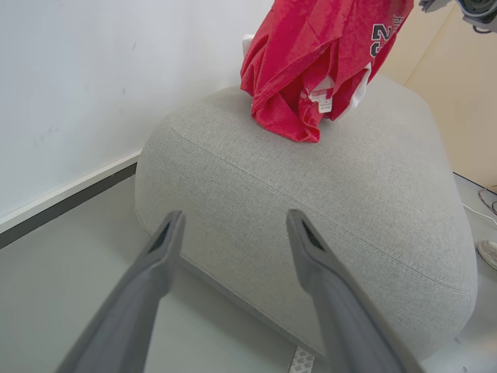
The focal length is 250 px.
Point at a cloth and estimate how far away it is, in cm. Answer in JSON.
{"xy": [322, 42], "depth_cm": 30.3}
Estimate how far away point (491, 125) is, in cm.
112.3
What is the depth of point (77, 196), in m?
0.62
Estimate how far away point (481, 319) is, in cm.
69.3
